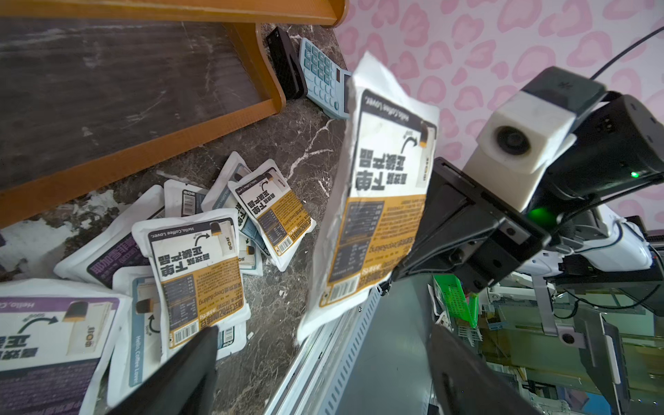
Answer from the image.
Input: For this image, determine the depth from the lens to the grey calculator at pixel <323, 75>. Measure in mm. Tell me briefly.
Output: Depth: 462 mm.
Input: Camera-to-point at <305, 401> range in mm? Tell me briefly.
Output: I'd say 337 mm.
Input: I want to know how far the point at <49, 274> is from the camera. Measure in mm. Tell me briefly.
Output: Depth: 175 mm.
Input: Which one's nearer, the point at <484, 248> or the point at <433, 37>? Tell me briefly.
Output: The point at <484, 248>, it seems.
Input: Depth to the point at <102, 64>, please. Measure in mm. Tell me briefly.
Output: Somewhere near 216 mm.
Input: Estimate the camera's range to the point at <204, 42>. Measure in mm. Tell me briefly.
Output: Depth: 297 mm.
